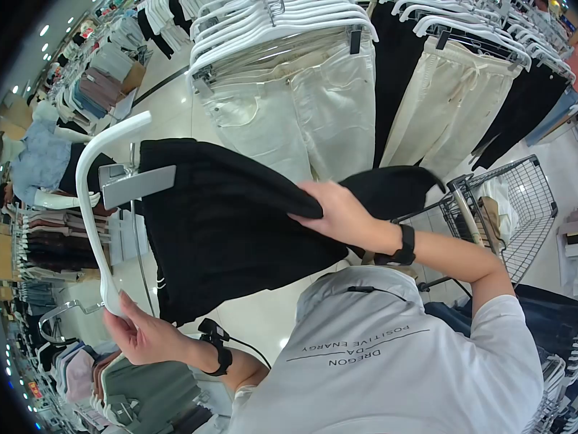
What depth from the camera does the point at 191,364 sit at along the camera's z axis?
245 millimetres

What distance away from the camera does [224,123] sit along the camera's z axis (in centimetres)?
45.2

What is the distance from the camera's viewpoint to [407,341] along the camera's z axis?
0.688 ft

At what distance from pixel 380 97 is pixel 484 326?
0.64 m

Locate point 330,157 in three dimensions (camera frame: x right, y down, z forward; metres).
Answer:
(0.151, -0.226, 0.805)

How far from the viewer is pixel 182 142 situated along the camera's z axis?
138 mm

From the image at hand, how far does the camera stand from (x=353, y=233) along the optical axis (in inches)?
12.73

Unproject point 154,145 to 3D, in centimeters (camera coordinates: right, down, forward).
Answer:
(-9.1, -4.8, 12.3)

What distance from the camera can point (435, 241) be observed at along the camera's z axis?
0.979 feet

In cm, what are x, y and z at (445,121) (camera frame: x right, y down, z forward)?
(50.0, -32.4, 54.3)

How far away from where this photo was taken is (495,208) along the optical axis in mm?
719

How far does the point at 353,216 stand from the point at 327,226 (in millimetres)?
43

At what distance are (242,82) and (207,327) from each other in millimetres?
446

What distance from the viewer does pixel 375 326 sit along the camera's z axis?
271mm

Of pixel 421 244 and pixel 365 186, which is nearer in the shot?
pixel 421 244

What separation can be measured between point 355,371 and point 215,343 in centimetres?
25.5

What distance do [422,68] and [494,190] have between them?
0.86 meters

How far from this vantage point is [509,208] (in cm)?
74.0

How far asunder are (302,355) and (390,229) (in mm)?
230
